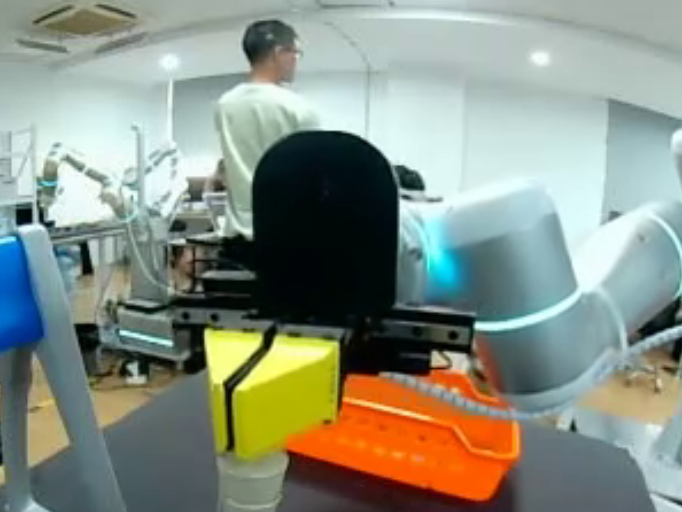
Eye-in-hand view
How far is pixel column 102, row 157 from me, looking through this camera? 534.7 cm.
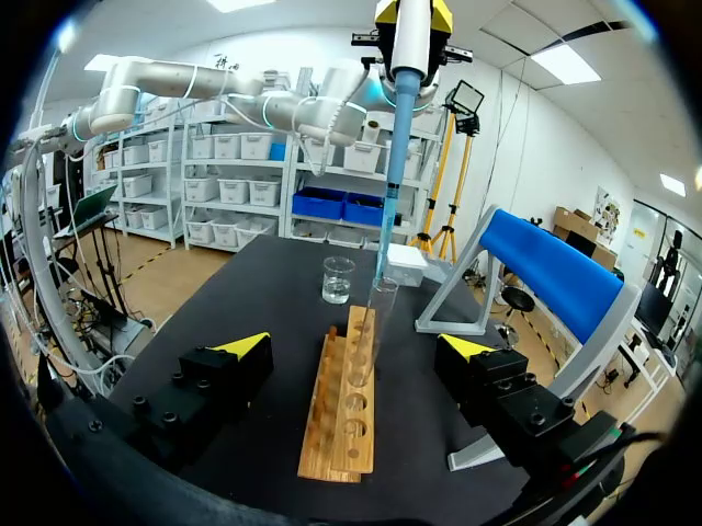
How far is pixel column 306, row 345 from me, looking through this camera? 36.1 cm.
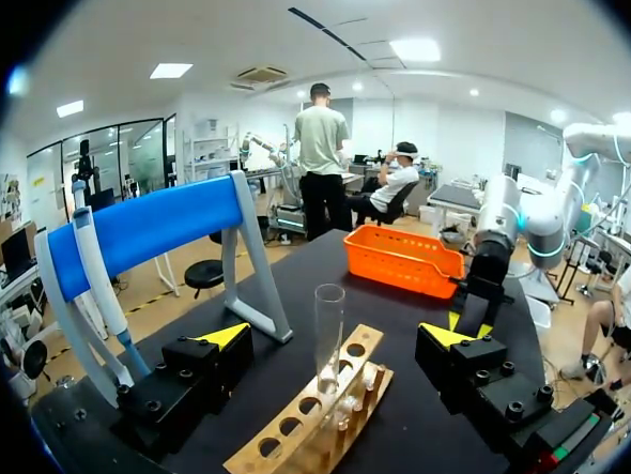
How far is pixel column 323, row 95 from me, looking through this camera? 161.8 cm.
